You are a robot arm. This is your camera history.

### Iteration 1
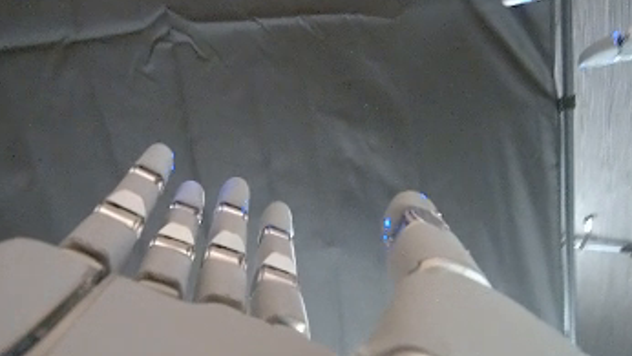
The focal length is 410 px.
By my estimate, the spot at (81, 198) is forty-three centimetres from the camera.
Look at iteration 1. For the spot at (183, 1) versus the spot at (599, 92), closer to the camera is the spot at (183, 1).
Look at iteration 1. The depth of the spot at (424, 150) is seventy-four centimetres.

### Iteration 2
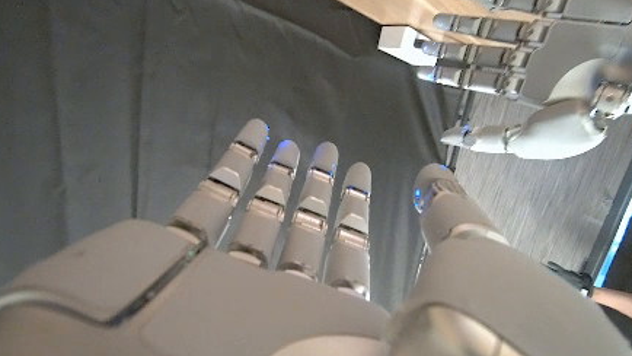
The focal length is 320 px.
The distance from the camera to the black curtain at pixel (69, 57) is forty-two centimetres.
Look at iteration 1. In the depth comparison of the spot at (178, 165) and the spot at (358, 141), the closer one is the spot at (178, 165).
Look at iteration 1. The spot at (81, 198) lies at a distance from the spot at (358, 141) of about forty-one centimetres.
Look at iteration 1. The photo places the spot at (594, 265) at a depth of one hundred eighty-two centimetres.
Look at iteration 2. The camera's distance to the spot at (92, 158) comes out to forty-five centimetres.
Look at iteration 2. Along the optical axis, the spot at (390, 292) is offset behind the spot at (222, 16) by forty-one centimetres.
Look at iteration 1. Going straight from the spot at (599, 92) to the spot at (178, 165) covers one hundred sixty-two centimetres.
